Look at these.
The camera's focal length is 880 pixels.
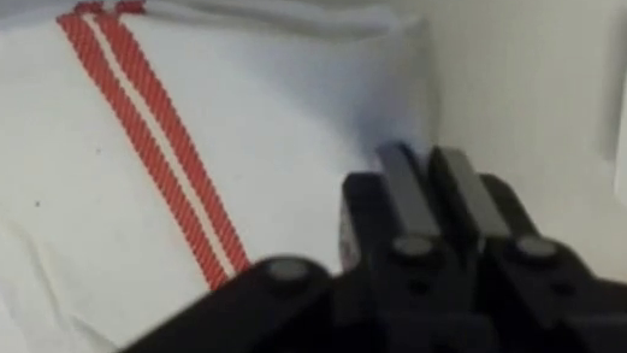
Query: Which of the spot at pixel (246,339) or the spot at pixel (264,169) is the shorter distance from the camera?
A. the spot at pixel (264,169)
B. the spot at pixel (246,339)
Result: B
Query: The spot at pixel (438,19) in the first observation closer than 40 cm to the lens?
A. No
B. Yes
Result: B
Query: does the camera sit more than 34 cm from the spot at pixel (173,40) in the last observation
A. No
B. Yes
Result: A
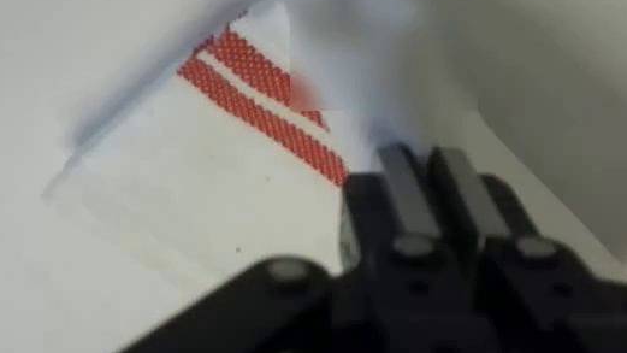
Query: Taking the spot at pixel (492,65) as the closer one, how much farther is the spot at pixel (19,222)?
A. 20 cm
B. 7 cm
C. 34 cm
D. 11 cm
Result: B
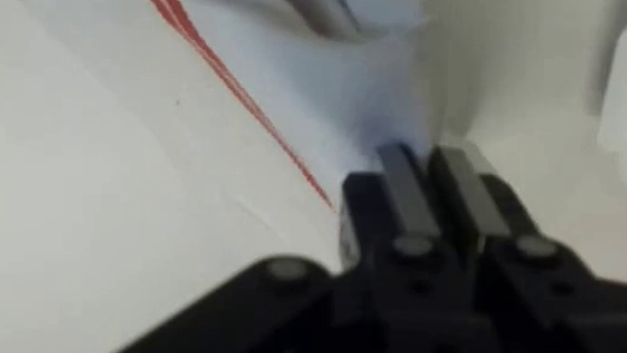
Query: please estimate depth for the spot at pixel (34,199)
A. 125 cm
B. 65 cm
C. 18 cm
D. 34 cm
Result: D
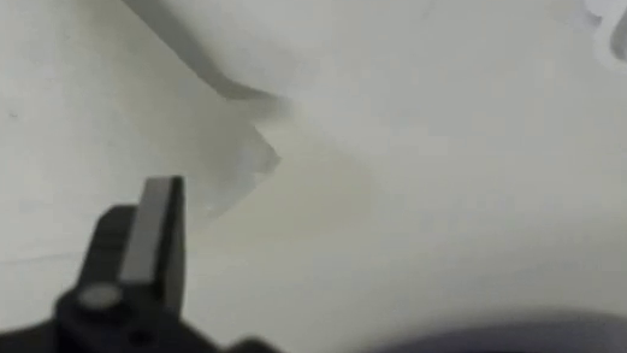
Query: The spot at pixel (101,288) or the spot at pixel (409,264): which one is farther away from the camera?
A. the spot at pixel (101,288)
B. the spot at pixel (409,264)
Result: B
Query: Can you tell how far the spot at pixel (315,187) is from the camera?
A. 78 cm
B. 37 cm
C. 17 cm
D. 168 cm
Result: B
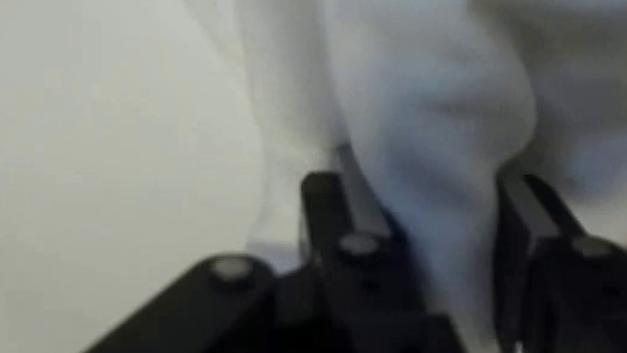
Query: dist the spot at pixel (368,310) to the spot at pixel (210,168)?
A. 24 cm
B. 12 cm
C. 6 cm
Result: B
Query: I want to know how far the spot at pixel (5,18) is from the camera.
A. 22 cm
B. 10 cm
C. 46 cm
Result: A
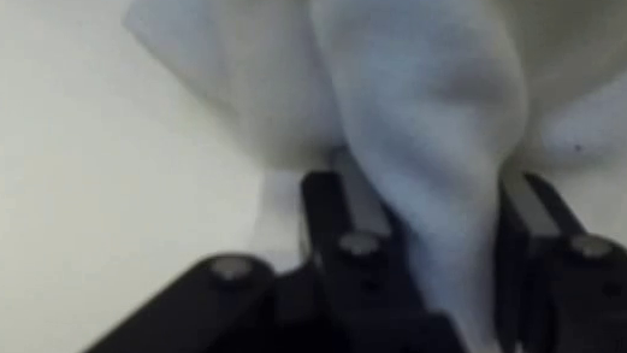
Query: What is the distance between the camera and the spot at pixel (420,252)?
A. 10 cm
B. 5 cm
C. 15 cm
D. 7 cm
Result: C
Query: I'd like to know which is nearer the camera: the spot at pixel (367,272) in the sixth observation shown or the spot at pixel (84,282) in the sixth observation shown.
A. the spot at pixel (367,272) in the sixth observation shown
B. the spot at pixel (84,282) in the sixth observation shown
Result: A
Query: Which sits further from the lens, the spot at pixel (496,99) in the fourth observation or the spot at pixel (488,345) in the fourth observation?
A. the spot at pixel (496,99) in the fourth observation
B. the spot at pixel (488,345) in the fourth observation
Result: B
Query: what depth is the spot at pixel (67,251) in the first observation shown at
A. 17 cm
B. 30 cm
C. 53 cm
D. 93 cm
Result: B
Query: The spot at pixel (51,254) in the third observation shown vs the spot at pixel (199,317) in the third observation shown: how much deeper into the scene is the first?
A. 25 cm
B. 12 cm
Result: A
